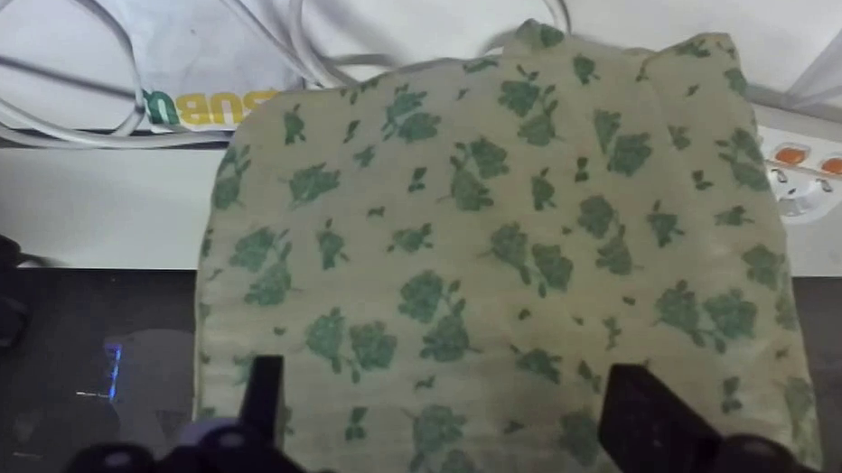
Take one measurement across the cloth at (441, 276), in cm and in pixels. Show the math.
Physical span ≈ 17.7 cm
Edges: (199, 269), (791, 287)
Span in pixels = √((791 - 199)² + (287 - 269)²) = 592 px
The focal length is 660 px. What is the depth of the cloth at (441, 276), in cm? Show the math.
Depth = focal length · physical span / span in pixels = 660 · 17.7 / 592 = 19.7 cm
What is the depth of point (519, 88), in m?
0.22
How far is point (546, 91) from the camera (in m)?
0.22
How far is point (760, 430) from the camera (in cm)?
18.1
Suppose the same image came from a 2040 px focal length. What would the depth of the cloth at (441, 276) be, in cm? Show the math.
Depth = focal length · physical span / span in pixels = 2040 · 17.7 / 592 = 61.0 cm
